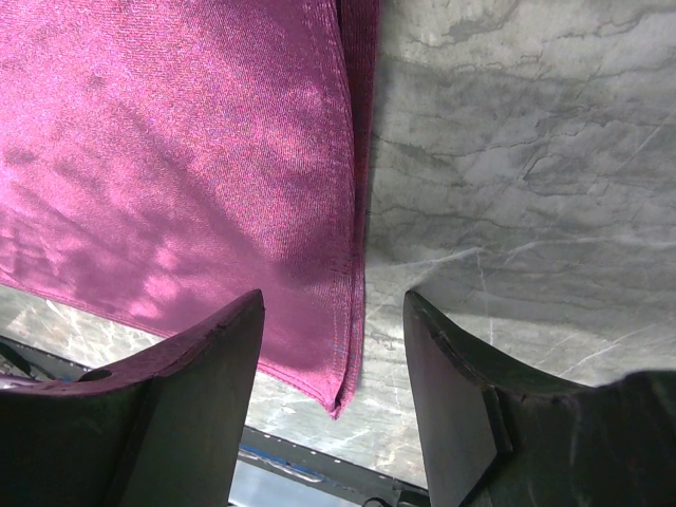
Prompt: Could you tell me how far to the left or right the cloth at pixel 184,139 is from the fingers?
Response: left by 4.4 centimetres

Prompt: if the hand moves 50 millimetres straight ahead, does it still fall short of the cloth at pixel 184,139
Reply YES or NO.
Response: NO

